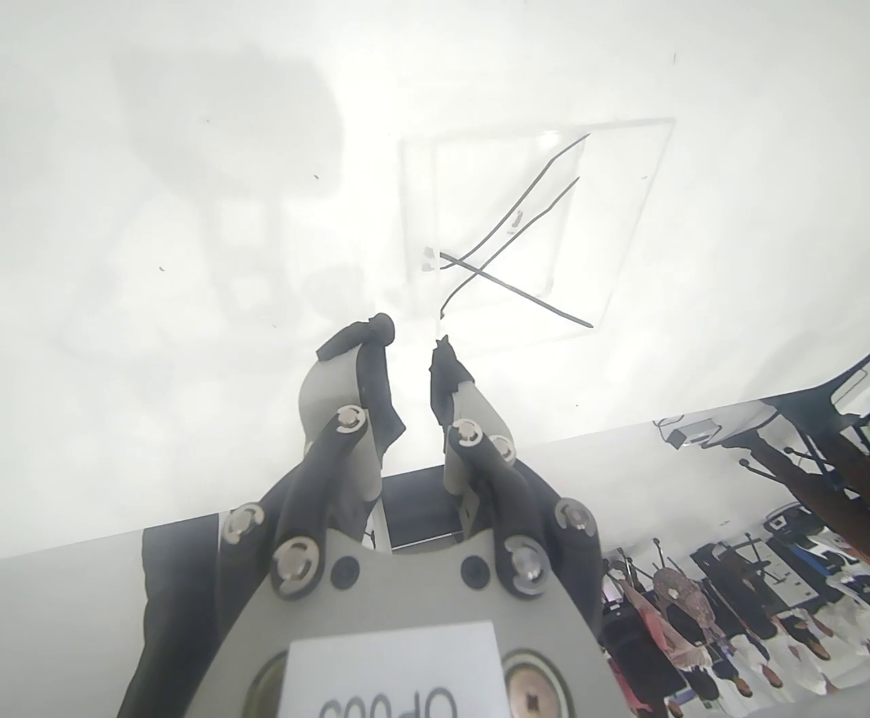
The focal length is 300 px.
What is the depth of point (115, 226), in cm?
12.1
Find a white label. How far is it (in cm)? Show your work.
Pixel: (439, 672)
Edges: (286, 669), (501, 669)
Size in pixels = 501 − 286 = 215 px
Physical size ≈ 3.2 cm
Distance from the camera = focal length × physical size / size in pixels = 300 × 3.2 / 215 = 4.5 cm
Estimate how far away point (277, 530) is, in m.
0.065
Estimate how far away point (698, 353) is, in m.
0.277
